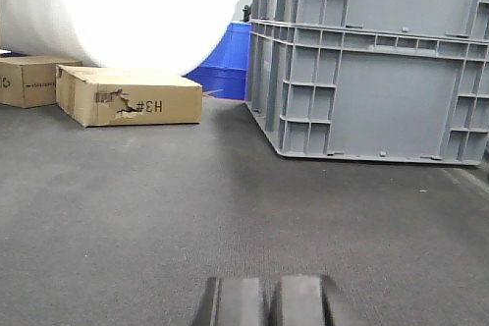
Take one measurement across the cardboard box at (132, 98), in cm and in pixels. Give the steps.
Actual size ~ 32.8 cm
Opposite edges: (57, 95), (201, 102)
Size in the image = sqrt((201 - 57)**2 + (102 - 95)**2) = 144 px
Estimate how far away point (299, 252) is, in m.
0.540
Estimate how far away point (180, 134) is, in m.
1.002
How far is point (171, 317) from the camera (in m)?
0.403
